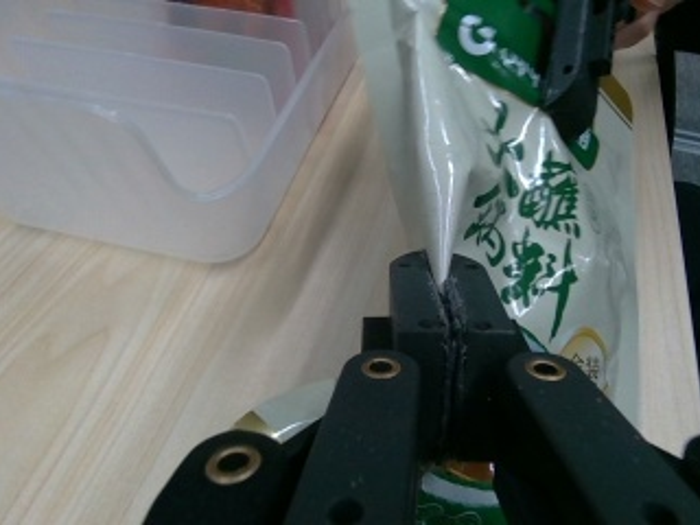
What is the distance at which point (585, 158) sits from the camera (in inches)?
5.85

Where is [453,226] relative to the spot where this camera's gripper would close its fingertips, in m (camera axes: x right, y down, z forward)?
(0.002, -0.015, -0.015)

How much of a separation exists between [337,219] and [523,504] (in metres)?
0.178

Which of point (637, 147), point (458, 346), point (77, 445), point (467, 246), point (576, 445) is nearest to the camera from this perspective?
point (576, 445)

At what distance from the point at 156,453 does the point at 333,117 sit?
195 mm

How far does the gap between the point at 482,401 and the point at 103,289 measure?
0.188 m

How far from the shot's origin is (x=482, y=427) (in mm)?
78

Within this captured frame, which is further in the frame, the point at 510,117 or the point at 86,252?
the point at 86,252

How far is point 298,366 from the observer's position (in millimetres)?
188

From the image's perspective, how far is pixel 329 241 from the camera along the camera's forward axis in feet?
0.738

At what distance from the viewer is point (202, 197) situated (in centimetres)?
18.0

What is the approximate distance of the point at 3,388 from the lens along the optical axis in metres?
0.190

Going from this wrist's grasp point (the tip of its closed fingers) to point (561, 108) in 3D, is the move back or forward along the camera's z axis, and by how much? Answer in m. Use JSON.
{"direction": "forward", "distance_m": 0.023}

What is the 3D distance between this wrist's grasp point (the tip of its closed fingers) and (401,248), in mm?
109

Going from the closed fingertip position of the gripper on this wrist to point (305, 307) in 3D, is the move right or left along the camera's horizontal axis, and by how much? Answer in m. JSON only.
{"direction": "left", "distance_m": 0.038}

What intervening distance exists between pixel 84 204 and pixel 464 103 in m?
0.162

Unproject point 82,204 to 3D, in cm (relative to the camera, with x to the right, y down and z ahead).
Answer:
(-10.8, -2.3, 20.2)

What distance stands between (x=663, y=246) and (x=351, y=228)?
150 millimetres

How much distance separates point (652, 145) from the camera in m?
0.256

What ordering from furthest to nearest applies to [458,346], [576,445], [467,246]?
[467,246] → [458,346] → [576,445]

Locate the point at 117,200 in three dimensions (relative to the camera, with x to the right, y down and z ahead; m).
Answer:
(-0.090, -0.024, 0.192)

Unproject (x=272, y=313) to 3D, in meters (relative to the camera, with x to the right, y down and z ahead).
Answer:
(-0.032, 0.022, 0.203)

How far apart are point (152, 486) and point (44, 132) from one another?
125mm

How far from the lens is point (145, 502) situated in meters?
0.163

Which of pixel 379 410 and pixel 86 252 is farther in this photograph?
pixel 86 252

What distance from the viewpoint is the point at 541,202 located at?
117 millimetres

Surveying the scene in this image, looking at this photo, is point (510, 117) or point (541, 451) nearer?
point (541, 451)
